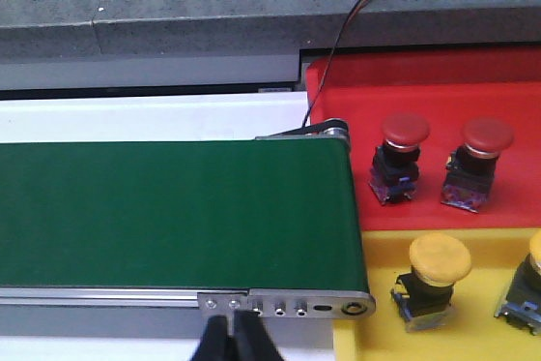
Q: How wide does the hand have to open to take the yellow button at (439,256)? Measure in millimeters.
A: I'd estimate 36 millimetres.
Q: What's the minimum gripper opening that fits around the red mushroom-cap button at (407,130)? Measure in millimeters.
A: 35 millimetres or so.
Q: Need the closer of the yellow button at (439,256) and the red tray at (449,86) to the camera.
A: The yellow button is closer.
